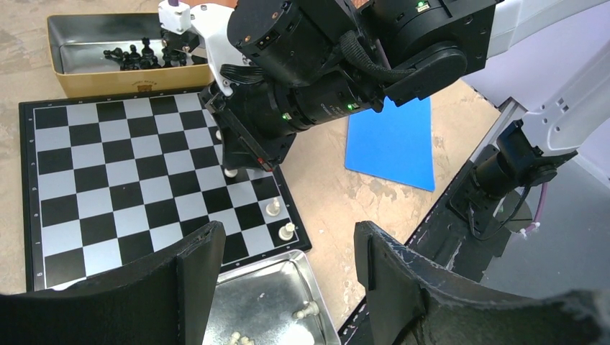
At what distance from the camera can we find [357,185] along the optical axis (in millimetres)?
474

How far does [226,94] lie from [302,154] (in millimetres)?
217

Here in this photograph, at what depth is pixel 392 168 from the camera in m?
0.51

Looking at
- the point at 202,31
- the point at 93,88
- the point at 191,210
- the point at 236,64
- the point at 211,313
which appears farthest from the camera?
the point at 93,88

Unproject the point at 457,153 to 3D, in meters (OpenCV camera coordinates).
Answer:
(0.276, -0.041, 0.576)

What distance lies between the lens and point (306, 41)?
192mm

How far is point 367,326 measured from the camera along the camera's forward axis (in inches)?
14.66

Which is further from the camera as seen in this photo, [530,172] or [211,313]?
[530,172]

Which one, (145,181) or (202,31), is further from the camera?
(145,181)

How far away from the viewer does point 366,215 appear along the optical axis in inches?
17.83

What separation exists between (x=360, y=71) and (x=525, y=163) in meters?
0.34

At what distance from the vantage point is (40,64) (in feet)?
1.38

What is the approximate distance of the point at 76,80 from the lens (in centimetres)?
37.7

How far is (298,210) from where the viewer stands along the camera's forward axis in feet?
1.34

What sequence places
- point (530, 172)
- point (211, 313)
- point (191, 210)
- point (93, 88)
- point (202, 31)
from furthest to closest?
point (530, 172)
point (93, 88)
point (191, 210)
point (211, 313)
point (202, 31)

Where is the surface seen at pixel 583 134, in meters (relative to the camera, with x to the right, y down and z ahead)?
(0.331, -0.050, 0.371)

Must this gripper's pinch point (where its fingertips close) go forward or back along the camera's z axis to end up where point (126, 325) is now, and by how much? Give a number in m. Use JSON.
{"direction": "back", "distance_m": 0.081}

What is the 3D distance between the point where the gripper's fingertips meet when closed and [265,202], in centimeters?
25.5

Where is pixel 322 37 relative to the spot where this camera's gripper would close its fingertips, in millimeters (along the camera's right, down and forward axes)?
(16, -113, 49)

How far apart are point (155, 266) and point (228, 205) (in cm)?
30.0

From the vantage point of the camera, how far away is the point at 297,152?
0.47 metres

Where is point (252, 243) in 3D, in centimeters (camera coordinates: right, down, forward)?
(-6.8, 8.1, 36.9)

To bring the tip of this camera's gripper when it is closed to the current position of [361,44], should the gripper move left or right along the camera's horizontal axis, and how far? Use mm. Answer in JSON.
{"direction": "right", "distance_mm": 42}

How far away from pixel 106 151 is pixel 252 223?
0.643 ft

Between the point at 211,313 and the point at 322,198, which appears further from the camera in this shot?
the point at 322,198

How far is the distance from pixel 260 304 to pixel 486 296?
1.072 ft

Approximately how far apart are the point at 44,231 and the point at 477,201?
1.911 feet
